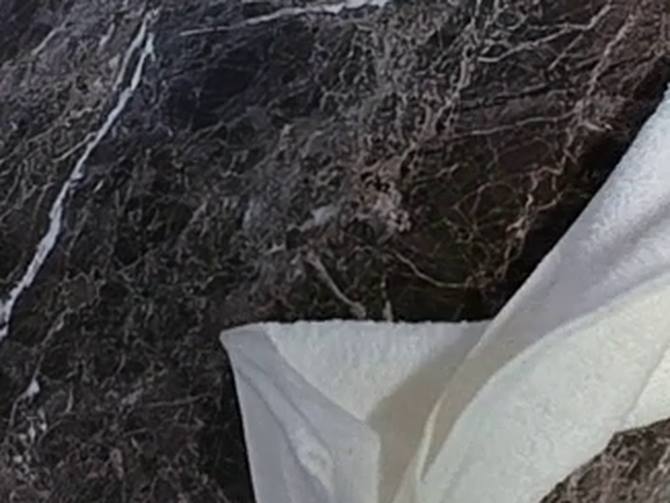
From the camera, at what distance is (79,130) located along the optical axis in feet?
0.99

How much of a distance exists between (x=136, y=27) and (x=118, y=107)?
3.9 centimetres

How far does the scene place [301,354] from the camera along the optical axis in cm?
23.1

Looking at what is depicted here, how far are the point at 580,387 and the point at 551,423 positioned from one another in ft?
0.04

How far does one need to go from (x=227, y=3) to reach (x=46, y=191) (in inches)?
4.64

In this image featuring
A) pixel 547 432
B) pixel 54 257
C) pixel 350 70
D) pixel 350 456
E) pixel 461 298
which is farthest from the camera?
pixel 54 257

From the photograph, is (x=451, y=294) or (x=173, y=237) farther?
(x=173, y=237)

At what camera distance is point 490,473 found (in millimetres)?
182

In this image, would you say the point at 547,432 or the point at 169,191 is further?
the point at 169,191

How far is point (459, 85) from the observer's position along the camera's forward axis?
244 millimetres

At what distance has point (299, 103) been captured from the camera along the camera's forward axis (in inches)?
10.43

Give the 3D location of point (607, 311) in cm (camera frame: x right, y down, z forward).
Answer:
(7.1, 1.6, 17.5)

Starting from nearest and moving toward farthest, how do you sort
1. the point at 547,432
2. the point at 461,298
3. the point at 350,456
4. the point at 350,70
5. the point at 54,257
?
1. the point at 547,432
2. the point at 350,456
3. the point at 461,298
4. the point at 350,70
5. the point at 54,257

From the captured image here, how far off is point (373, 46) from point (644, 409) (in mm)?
161

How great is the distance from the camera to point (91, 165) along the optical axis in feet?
0.97

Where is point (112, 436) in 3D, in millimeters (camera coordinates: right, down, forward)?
(-89, 75, 268)

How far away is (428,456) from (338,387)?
4.4 centimetres

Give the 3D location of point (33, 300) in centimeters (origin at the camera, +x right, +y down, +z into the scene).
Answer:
(-13.4, 2.3, 29.4)

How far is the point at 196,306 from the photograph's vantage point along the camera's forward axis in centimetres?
26.5

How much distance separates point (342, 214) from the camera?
0.825 feet

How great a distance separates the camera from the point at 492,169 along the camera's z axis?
0.23m

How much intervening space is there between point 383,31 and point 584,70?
0.08 m

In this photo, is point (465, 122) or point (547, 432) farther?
point (465, 122)
